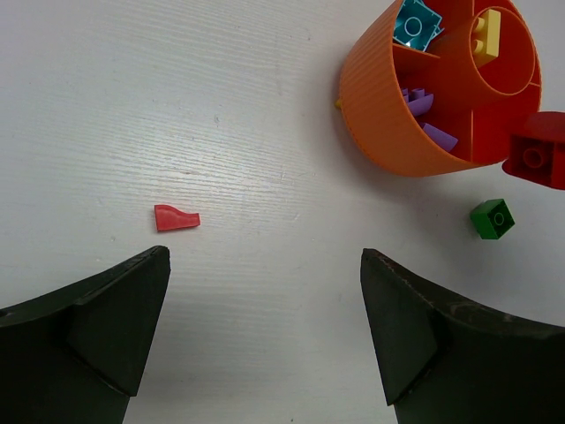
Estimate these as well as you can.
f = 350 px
Depth-wise, of the spot at pixel x=407, y=224 and the spot at pixel x=410, y=293, the nearer is the spot at pixel x=410, y=293.
Of the spot at pixel x=531, y=84 and the spot at pixel x=493, y=176, the more remote from the camera is the spot at pixel x=493, y=176.
As for the spot at pixel x=237, y=230 and the spot at pixel x=402, y=221, the farther away is the spot at pixel x=402, y=221.
From the viewpoint of this photo, the spot at pixel x=425, y=366 is 83 mm away.
A straight line from the spot at pixel x=407, y=224 to the spot at pixel x=425, y=366 would be 280 mm long.
Between the spot at pixel x=410, y=293 and the spot at pixel x=237, y=230, the distance is 207 mm.
The Euclidean distance from the spot at pixel x=493, y=176 to the spot at pixel x=402, y=221 measures 139 mm.
